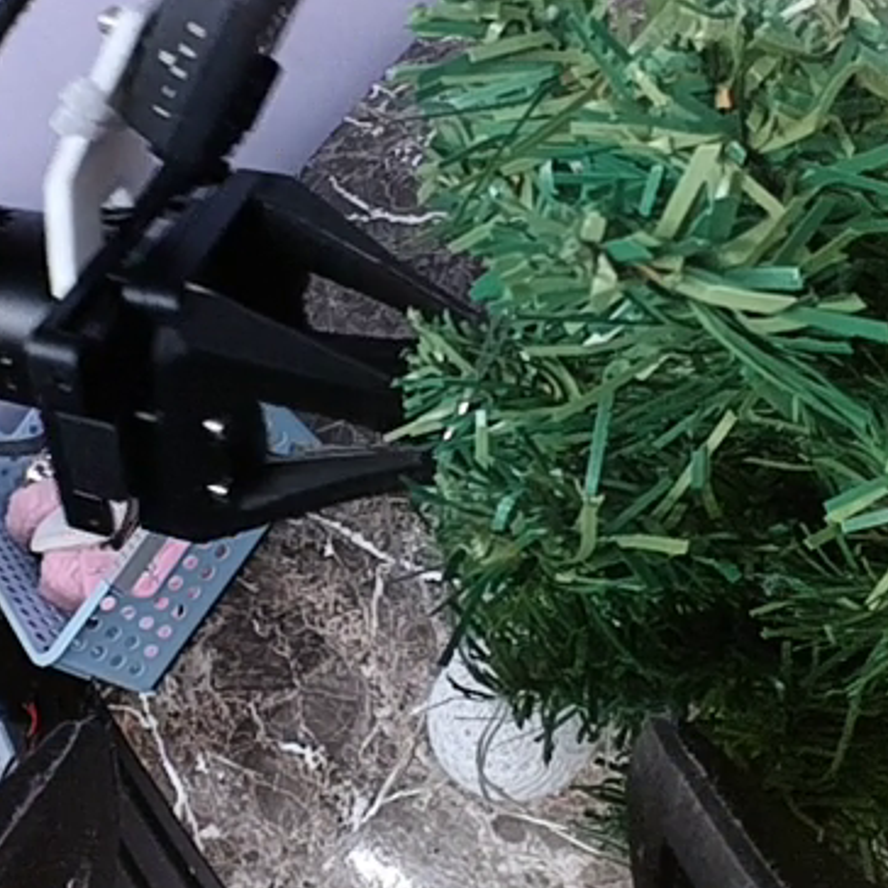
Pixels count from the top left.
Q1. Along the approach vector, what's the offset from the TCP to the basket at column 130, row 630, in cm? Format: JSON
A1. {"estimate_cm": 26.3}

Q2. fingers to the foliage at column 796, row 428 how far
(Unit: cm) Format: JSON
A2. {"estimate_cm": 6.6}

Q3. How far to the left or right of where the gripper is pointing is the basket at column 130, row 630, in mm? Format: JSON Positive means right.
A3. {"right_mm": -136}

